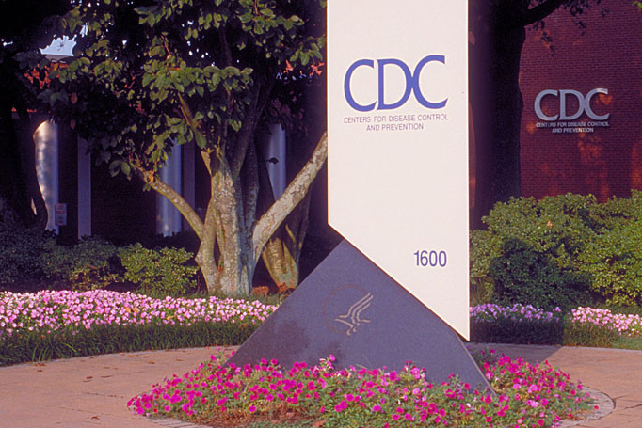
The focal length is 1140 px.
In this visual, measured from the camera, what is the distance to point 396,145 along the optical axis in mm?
8956

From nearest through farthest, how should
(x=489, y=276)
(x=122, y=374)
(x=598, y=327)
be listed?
(x=122, y=374) → (x=598, y=327) → (x=489, y=276)

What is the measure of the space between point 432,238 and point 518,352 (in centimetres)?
351

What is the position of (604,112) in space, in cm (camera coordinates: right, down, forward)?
(786, -281, 3131)

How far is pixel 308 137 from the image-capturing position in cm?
1852

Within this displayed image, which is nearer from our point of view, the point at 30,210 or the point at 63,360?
the point at 63,360

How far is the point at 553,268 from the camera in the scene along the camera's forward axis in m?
15.0

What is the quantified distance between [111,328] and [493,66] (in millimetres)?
10033

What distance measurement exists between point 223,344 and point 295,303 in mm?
3950

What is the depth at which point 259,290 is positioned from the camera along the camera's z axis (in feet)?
57.1

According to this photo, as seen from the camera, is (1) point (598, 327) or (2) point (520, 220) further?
(2) point (520, 220)

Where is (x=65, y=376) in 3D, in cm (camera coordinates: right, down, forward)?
(-235, 150, 1068)

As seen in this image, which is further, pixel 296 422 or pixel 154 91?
pixel 154 91

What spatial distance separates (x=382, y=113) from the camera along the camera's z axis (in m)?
8.99

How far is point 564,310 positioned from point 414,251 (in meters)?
6.01

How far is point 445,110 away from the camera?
8722 mm

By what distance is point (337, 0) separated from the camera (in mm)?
9208

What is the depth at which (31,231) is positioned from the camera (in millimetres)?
17822

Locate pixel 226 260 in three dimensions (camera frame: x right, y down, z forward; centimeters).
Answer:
(-128, 62, 1562)

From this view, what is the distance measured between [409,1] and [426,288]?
2255mm

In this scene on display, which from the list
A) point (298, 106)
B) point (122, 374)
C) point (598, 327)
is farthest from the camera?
point (298, 106)

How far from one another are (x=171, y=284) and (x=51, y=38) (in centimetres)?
394

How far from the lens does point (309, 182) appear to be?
1641 centimetres
